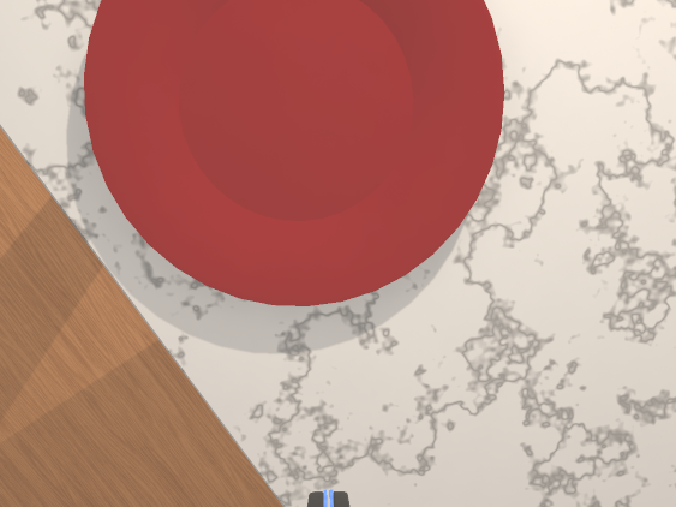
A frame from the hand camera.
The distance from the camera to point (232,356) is 16 in.
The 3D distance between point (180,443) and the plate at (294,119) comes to 39 in.
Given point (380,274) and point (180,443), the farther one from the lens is point (180,443).
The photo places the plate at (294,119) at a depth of 15 in.
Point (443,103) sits 15 in from the camera.
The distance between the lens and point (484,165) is 15 in.
